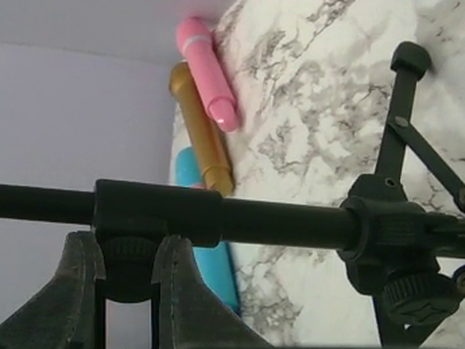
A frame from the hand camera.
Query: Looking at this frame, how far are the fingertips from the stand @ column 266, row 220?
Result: Something like 4.3 cm.
